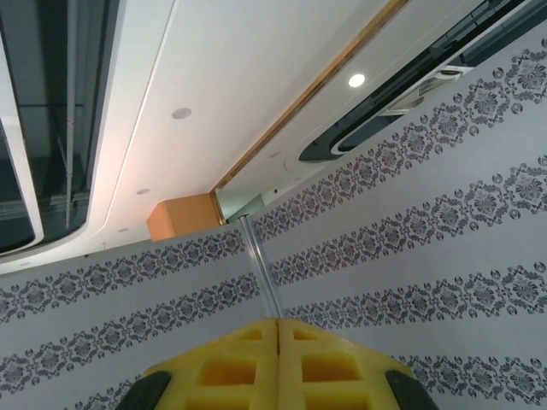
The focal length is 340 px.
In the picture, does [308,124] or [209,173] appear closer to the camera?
[308,124]

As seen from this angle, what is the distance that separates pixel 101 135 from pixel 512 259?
7.731 feet

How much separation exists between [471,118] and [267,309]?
2.330 ft

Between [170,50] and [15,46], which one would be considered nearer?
[170,50]

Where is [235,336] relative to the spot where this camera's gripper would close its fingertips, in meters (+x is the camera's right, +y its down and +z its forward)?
(-0.010, -0.005, -0.013)

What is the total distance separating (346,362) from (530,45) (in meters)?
0.536

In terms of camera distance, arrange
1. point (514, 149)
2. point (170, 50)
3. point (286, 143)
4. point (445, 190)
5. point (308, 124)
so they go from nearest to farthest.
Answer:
point (514, 149) < point (445, 190) < point (170, 50) < point (308, 124) < point (286, 143)

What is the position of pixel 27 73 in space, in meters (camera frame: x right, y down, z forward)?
(-1.945, -1.073, 2.630)

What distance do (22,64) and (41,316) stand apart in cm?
269.0

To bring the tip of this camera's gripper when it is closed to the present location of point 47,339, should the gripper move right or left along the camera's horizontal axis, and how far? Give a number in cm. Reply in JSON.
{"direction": "left", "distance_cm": 46.8}

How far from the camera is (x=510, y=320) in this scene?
50.3 centimetres

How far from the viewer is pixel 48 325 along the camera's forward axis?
694mm

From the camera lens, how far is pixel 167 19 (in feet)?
5.037

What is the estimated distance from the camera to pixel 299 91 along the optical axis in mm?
2713

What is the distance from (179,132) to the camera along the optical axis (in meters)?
2.608

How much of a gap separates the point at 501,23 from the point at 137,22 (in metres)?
3.024

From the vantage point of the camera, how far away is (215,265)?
931 mm

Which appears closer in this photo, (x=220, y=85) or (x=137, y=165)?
(x=220, y=85)

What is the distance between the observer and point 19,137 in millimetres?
1937

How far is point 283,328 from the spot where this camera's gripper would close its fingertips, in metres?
0.012

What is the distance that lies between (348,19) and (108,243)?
14.045 feet

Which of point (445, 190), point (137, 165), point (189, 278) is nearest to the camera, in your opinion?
point (445, 190)

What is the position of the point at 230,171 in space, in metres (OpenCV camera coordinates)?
(-0.498, -0.429, 3.866)

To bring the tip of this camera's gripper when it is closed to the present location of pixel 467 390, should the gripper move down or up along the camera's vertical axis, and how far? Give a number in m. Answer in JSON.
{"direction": "down", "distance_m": 0.281}

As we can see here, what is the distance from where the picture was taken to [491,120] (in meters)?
0.478

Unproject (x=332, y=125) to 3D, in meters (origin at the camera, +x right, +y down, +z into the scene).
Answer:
(0.636, -0.911, 3.667)

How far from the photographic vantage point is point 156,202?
3.986 meters
